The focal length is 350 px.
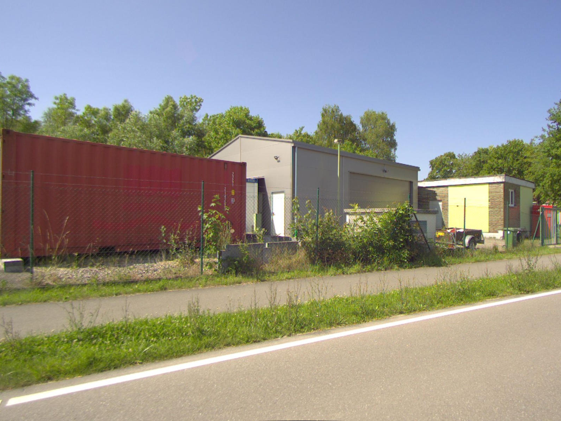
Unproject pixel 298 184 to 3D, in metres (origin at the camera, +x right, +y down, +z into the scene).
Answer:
(0.91, -1.21, 16.83)

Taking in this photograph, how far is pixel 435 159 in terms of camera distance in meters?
69.7

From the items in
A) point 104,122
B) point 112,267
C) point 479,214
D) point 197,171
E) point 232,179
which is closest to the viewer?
point 112,267

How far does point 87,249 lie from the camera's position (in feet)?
28.0

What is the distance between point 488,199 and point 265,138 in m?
14.8

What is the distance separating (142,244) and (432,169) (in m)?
72.4

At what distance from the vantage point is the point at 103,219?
8.78m

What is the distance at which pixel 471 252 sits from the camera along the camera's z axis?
11.4 meters

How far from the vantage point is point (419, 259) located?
10.3 m

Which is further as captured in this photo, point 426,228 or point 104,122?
point 104,122

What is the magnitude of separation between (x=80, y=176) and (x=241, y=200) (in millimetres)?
4511

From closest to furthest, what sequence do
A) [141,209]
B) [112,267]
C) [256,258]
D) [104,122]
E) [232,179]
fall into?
[112,267]
[256,258]
[141,209]
[232,179]
[104,122]

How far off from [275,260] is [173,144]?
33265 mm

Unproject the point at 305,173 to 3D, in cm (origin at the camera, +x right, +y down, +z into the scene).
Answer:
(126, -175, 1710)

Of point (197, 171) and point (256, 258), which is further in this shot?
point (197, 171)

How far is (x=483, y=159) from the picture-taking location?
6518 cm

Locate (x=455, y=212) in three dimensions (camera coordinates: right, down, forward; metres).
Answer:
(12.05, 0.15, 22.99)

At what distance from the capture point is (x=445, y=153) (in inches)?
2762

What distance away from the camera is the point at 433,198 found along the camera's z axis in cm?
2435

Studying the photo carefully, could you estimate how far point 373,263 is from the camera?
9356mm

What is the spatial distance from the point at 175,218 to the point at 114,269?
9.48 ft

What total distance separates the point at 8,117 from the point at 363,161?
138 ft

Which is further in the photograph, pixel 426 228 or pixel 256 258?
pixel 426 228
